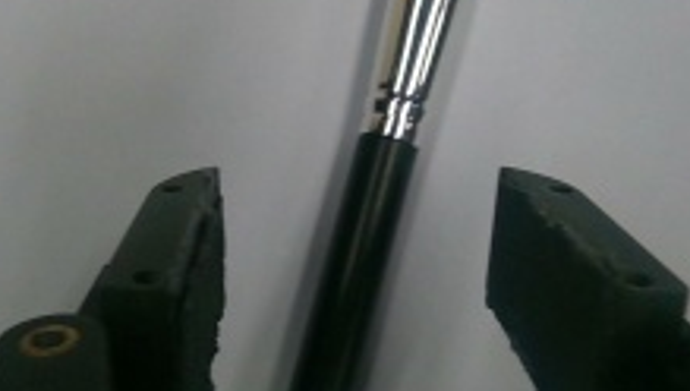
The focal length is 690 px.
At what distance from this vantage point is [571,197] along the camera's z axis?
0.094 meters

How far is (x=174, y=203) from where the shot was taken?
90 millimetres

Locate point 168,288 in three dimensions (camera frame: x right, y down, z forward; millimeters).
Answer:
(-18, 10, 70)

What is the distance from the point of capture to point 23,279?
0.135 metres

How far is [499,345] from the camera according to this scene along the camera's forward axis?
0.454ft

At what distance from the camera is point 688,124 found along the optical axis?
0.146 metres

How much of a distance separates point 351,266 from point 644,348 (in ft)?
0.208

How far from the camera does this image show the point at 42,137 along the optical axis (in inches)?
5.47

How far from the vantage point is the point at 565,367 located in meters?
0.081

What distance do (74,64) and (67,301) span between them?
0.050 m

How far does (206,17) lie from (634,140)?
0.093 m

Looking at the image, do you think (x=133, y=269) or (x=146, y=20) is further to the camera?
(x=146, y=20)

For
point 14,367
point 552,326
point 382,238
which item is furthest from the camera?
point 382,238

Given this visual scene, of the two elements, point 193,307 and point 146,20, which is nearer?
point 193,307

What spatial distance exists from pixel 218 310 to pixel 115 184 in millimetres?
54

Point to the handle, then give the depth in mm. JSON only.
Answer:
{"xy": [373, 181], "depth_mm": 129}

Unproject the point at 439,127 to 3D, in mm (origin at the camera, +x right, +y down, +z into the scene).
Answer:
(19, -14, 143)

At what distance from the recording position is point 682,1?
149 millimetres
